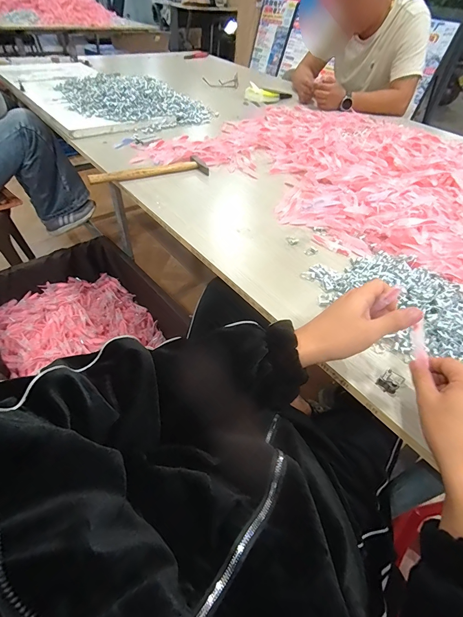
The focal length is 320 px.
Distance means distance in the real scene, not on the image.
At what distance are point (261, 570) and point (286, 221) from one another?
0.56 metres

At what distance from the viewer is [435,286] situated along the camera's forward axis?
0.49 metres

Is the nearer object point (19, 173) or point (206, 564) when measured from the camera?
point (206, 564)

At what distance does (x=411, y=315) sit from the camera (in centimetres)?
33.6

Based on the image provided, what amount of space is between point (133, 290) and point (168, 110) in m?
0.60

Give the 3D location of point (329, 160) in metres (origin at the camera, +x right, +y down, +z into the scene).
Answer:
(0.241, -0.363, 0.787)

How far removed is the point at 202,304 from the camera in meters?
0.69

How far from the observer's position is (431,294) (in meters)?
0.48

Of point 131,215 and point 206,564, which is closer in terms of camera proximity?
point 206,564

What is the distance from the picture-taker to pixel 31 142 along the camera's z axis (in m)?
1.07

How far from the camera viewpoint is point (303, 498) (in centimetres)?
30.5

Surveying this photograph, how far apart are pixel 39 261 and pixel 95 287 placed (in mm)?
192

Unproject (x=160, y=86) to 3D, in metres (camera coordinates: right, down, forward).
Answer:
(-0.226, -0.707, 1.023)

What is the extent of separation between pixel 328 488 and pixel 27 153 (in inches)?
51.14

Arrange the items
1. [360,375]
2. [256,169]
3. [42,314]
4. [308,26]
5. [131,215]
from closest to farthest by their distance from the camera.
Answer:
[360,375], [256,169], [42,314], [308,26], [131,215]

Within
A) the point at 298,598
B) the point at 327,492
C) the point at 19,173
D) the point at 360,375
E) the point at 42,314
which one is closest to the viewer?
the point at 298,598

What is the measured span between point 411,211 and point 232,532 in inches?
23.66

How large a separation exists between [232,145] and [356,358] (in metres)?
0.69

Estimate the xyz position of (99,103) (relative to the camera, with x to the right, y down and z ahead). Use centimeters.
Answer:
(-39.0, -60.5, 94.9)

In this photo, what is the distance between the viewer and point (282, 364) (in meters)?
0.34

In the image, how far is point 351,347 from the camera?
1.121 ft

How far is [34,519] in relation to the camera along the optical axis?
8.10 inches

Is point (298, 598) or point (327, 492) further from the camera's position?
point (327, 492)
